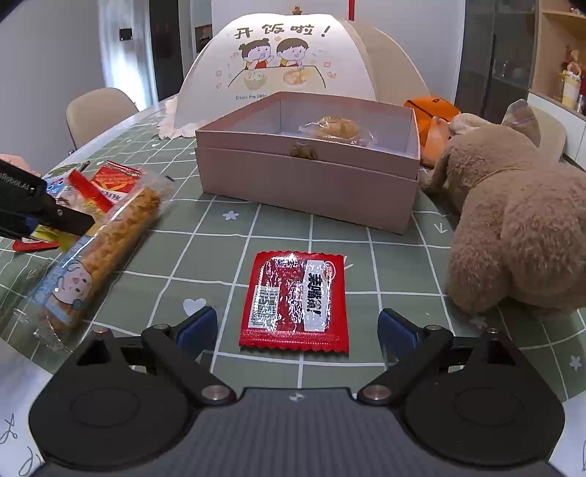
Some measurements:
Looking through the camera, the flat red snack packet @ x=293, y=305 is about 159 millimeters away.
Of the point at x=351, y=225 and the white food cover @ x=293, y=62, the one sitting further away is the white food cover @ x=293, y=62.
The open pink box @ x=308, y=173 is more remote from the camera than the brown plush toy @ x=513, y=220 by 108 millimeters.
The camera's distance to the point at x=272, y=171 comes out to 226 millimeters.
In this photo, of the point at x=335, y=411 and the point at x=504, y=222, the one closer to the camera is the point at x=335, y=411.
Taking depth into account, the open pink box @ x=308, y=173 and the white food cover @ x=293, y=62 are 315 millimeters apart.
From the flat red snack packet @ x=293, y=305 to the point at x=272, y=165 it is 122 millimeters.
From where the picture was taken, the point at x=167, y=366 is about 62 millimeters away.
